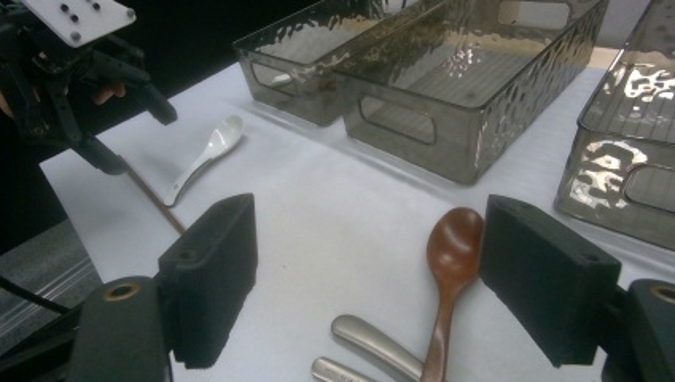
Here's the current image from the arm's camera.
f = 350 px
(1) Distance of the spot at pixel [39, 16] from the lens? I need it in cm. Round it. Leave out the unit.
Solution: 23
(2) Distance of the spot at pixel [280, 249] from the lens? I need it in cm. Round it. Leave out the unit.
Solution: 28
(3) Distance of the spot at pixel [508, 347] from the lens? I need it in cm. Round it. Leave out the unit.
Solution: 20
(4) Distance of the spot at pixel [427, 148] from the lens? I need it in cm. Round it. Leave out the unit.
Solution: 30
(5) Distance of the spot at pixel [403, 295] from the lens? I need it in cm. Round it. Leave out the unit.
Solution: 23
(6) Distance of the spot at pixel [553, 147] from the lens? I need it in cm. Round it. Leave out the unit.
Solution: 31
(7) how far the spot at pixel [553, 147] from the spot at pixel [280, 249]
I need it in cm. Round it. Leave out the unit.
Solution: 26
